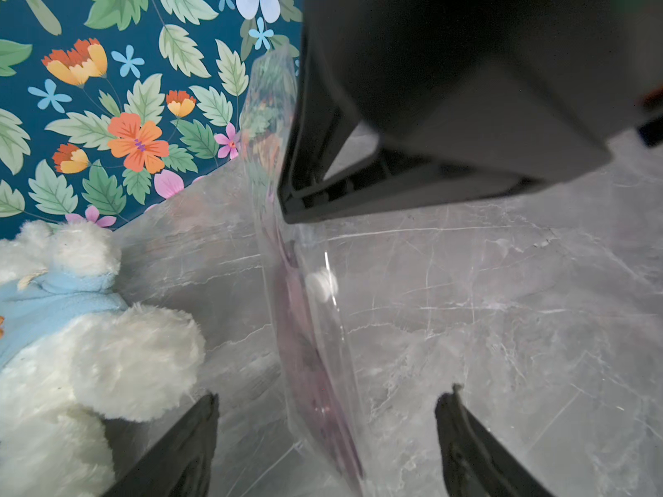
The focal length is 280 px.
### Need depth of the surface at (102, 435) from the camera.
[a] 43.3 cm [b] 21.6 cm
b

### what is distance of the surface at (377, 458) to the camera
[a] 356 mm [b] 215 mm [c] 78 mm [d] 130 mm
b

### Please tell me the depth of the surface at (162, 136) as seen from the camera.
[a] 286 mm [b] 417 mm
b

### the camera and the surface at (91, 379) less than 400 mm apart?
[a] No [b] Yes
b

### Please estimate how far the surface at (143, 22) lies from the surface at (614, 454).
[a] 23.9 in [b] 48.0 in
a

